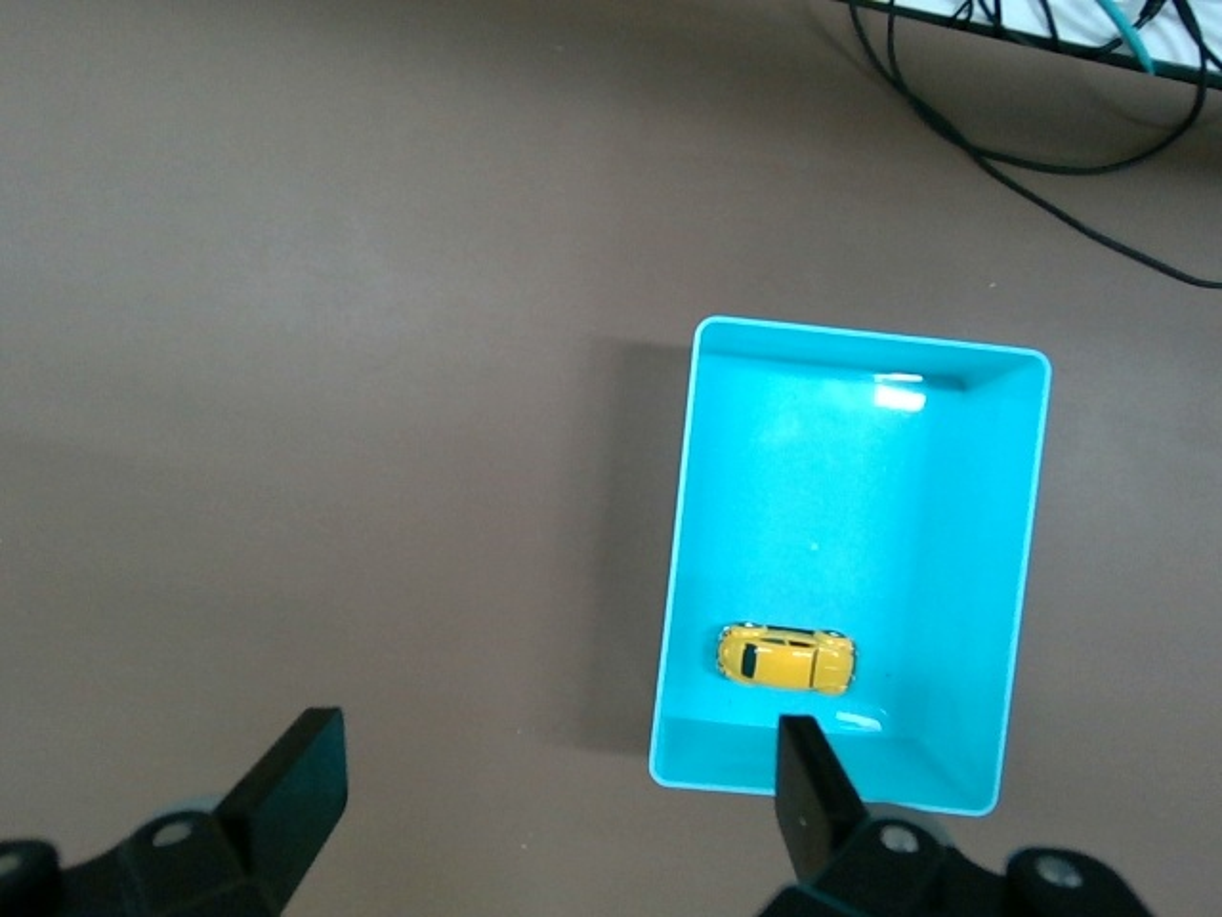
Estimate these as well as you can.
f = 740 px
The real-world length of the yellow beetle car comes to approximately 10.6 centimetres.
